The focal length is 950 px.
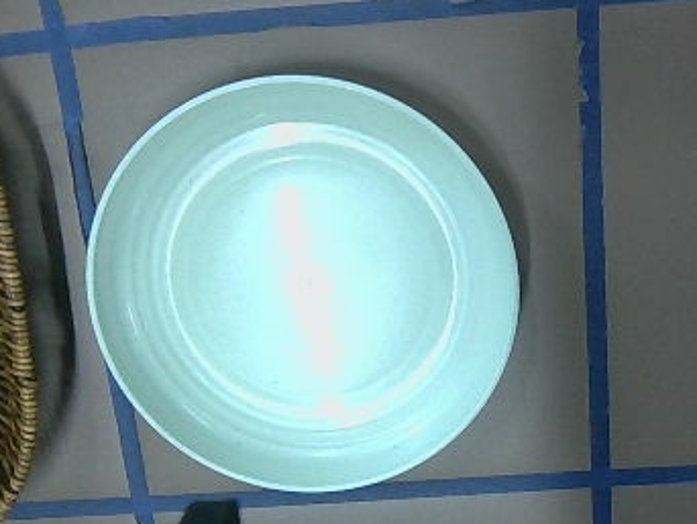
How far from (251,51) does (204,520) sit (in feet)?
1.09

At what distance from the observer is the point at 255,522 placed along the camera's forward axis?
504 mm

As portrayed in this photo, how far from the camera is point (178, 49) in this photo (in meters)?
0.45

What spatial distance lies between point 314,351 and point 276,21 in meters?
0.15

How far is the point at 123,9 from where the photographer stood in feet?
1.46

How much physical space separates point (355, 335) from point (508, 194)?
0.327ft

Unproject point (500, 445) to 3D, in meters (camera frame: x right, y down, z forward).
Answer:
(0.077, 0.093, 0.476)

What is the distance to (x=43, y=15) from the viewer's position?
0.45 metres

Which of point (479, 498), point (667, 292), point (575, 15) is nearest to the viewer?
point (575, 15)

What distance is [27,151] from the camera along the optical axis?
0.47 meters

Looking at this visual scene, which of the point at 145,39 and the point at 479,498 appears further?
the point at 479,498

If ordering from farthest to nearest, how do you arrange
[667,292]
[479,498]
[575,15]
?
[479,498] > [667,292] > [575,15]

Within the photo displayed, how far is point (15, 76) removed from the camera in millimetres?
458

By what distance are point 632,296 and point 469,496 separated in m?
0.13

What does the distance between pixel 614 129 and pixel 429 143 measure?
0.284 ft

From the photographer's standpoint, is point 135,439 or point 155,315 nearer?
point 155,315

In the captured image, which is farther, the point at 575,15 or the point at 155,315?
the point at 155,315

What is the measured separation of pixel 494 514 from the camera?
0.49 metres

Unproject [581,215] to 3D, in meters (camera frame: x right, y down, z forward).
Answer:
(0.110, -0.022, 0.440)

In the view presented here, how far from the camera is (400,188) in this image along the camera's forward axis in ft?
1.44

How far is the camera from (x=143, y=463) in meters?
0.50

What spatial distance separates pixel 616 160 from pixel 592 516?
0.19 m

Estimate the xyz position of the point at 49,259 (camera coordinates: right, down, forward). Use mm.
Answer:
(-143, -1, 480)
